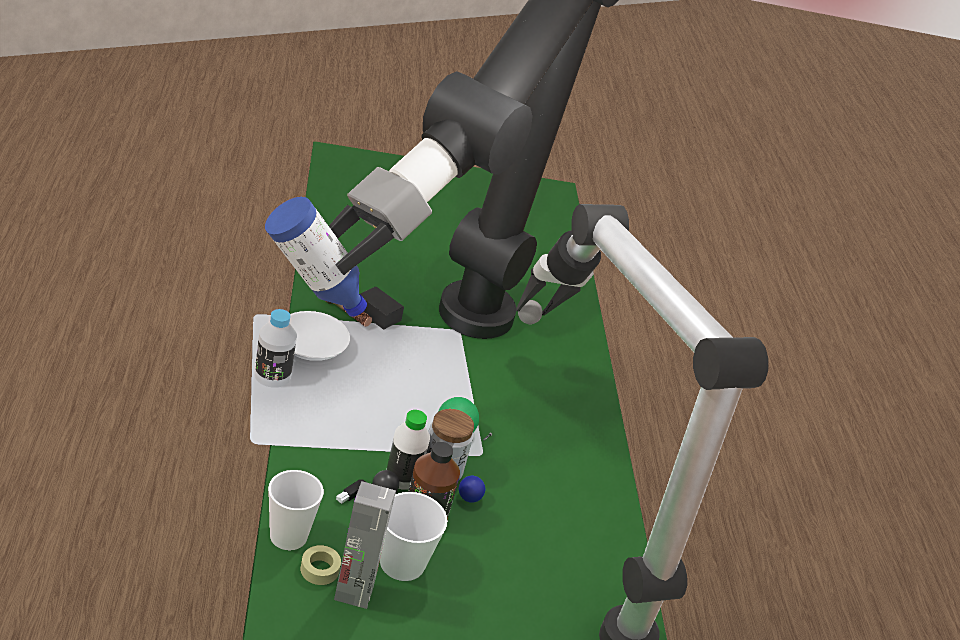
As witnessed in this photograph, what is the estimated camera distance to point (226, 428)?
292.6 centimetres

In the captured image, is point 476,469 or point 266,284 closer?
point 476,469

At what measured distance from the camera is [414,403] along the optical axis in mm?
1910

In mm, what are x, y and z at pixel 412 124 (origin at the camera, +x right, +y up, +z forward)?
(-250, 723, 4356)

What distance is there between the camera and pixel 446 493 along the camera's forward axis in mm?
1659

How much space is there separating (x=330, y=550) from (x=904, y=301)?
3.013m

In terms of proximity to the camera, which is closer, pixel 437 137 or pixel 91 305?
pixel 437 137

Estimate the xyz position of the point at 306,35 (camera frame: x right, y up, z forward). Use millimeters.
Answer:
(-701, 1150, 4759)

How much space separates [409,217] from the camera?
1.560 m

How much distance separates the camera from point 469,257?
2011 mm

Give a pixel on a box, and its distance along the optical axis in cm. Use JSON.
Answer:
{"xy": [382, 308], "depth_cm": 203.7}

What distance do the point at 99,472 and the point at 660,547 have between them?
1671mm

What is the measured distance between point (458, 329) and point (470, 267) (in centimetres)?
11.8

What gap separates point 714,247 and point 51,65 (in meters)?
2.416

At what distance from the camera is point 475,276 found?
2.037m

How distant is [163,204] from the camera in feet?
11.897

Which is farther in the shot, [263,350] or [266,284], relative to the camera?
[266,284]

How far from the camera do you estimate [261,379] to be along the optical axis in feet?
6.122
